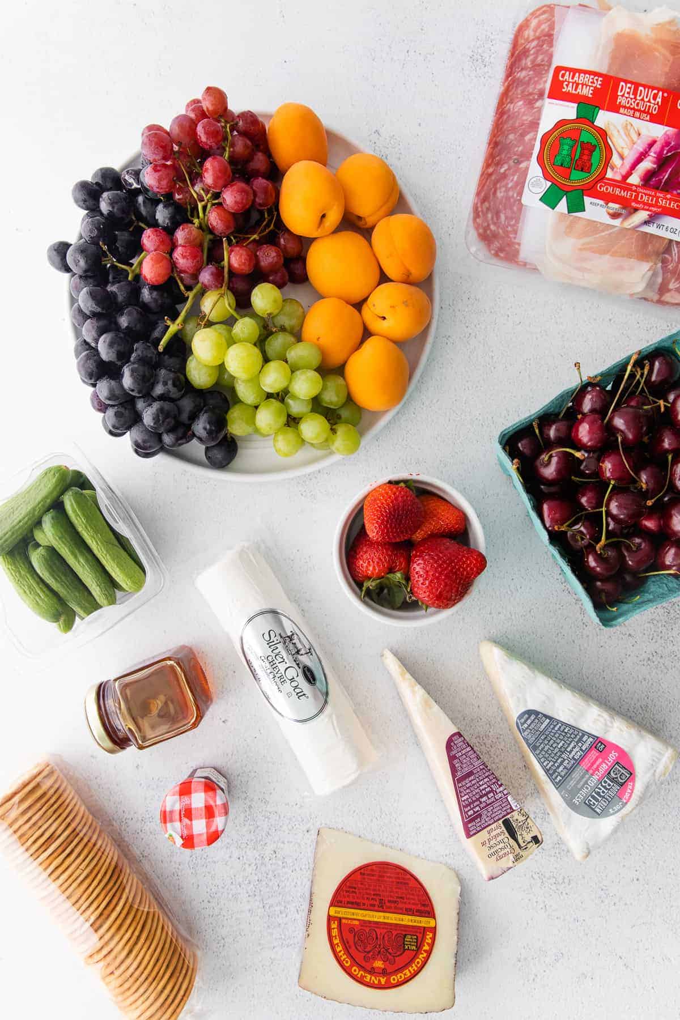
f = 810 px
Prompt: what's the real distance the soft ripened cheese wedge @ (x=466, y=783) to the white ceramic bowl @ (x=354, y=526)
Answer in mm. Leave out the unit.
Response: 187

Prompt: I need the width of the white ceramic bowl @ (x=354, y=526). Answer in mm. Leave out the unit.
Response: 96

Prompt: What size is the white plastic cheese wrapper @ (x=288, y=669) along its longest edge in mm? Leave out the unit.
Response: 170

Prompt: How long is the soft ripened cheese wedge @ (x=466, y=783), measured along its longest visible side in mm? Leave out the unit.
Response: 166

